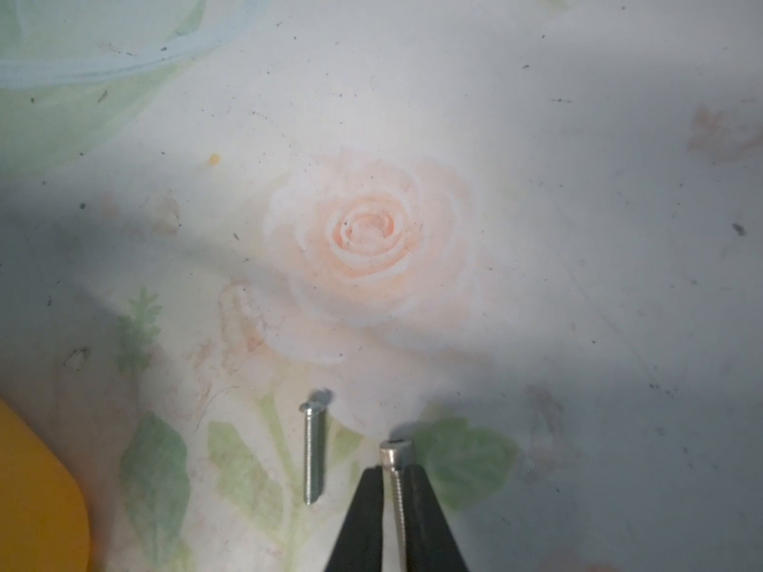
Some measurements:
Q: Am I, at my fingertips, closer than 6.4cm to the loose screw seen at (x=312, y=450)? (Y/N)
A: Y
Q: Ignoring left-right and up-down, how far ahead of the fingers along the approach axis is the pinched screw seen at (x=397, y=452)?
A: around 2.0cm
